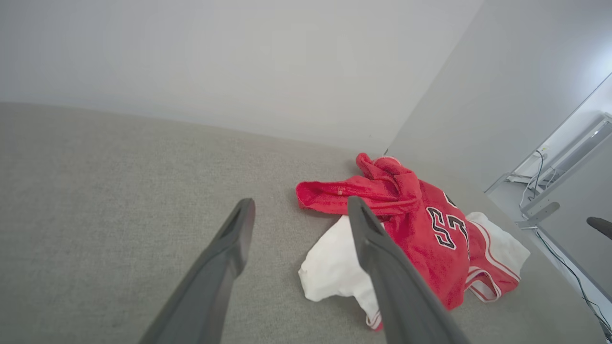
Depth estimate for the spot at pixel (238, 84), please.
approximately 541 mm

What's the length of the vector from the spot at pixel (91, 24) to the spot at pixel (86, 143)?
approximately 263 mm

I'd like to know the distance between the spot at pixel (321, 129) and the spot at pixel (139, 174).
approximately 503 mm

Tell me how far into the scene the spot at pixel (86, 143) sits, measured from the camera.
approximately 288 mm

How far away does the spot at pixel (321, 129) sit from the point where this was shot?
approximately 697 mm

Estimate the camera's range to the spot at pixel (368, 51).
approximately 578 mm

